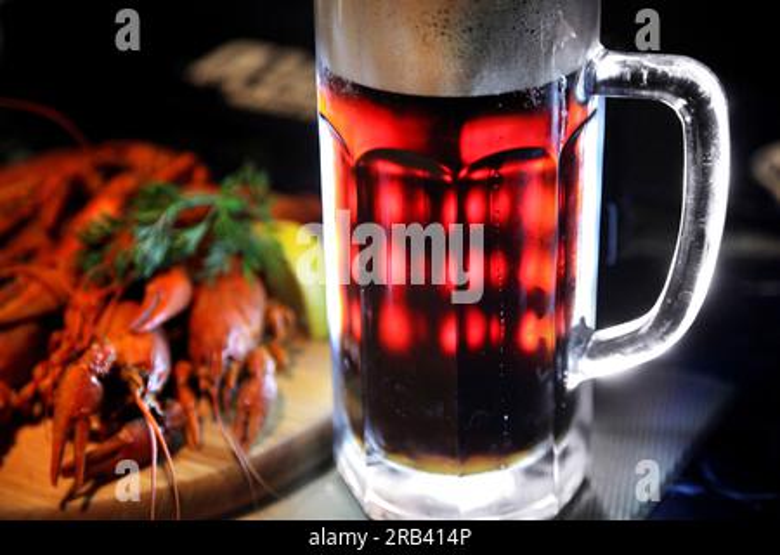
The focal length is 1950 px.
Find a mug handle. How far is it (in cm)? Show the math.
Position in the image: (695, 205)
Endpoints: (643, 361), (685, 59)
Span in pixels = √((685 − 643)² + (361 − 59)²) = 305 px
Real span ≈ 9.2 cm
Depth = focal length × real span / span in pixels = 1950 × 9.2 / 305 = 58.8 cm
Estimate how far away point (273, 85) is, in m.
0.846
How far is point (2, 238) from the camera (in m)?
0.746
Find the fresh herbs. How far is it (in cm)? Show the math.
Position in the image: (186, 231)
Endpoints: (82, 250), (269, 217)
Span in pixels = √((269 − 82)² + (250 − 217)²) = 190 px
Real span ≈ 6.8 cm
Depth = focal length × real span / span in pixels = 1950 × 6.8 / 190 = 69.8 cm
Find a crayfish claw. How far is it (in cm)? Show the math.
Position in the image: (78, 404)
Endpoints: (54, 483), (96, 344)
Span in pixels = √((96 − 54)² + (483 − 344)²) = 145 px
Real span ≈ 4.6 cm
Depth = focal length × real span / span in pixels = 1950 × 4.6 / 145 = 61.9 cm
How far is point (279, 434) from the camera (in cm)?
65.2
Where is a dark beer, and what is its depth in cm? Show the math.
Position in the image: (524, 269)
Endpoints: (458, 99), (458, 470)
Span in pixels = 470 − 99 = 371 px
Real span ≈ 11.3 cm
Depth = focal length × real span / span in pixels = 1950 × 11.3 / 371 = 59.4 cm
